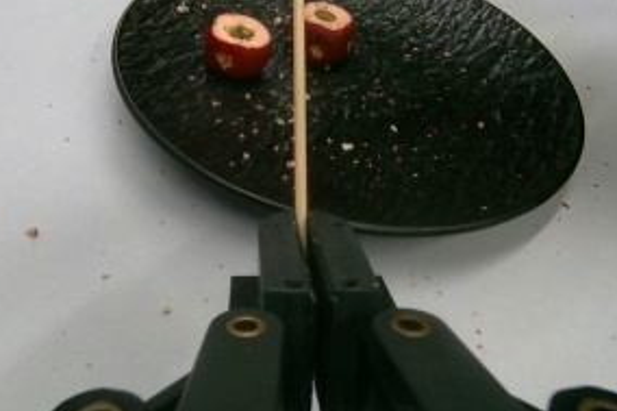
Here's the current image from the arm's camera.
[request] Does the red hollowed fruit at (237, 48) have a width below 1 cm?
[reply] No
[request] What depth direction, closer to the camera or farther from it, takes the thin wooden skewer at (300, 218) to the red hollowed fruit at (237, 48)?
[reply] Farther
[request] Which direction, right or left, gets the red hollowed fruit at (237, 48) over to the black textured plate at (446, 114)?
[reply] Right
[request] Toward the black textured plate at (446, 114): must the thin wooden skewer at (300, 218) shift left or right in the frame?
[reply] Right
[request] When the black textured plate at (446, 114) is the comparison point, does the thin wooden skewer at (300, 218) sit farther from the camera or closer to it?
[reply] Closer
